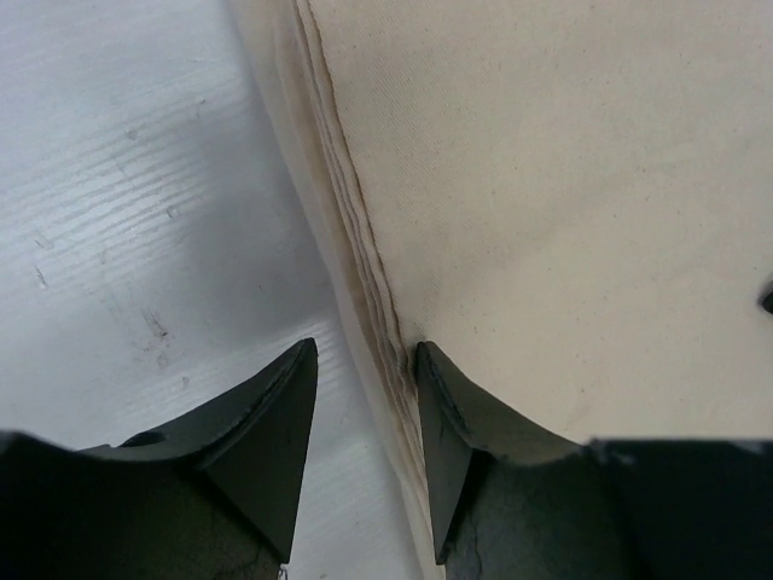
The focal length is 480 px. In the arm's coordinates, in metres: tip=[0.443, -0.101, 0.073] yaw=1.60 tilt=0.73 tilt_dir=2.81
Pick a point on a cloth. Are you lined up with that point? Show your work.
Cloth: pixel (535, 180)
Spot straight below the gripper: (336, 312)
Offset right in the image ≈ 0.076 m
Offset up in the image ≈ 0.054 m
Image right, in the arm's axes = (cos(yaw), sin(yaw)) = (cos(1.60), sin(1.60)) = (-0.029, 1.000)
Image up, in the arm's axes = (-sin(yaw), cos(yaw)) = (-1.000, -0.029)
Move = offset right × image right + offset up × image up = 0.076 × (-0.029, 1.000) + 0.054 × (-1.000, -0.029) = (-0.056, 0.074) m
New position = tip + move = (0.443, -0.101) + (-0.056, 0.074) = (0.387, -0.027) m
Distance to move = √((-0.056)² + 0.074²) = 0.093 m
Lined up (within 0.02 m)? 0.093 ≥ 0.02, so no
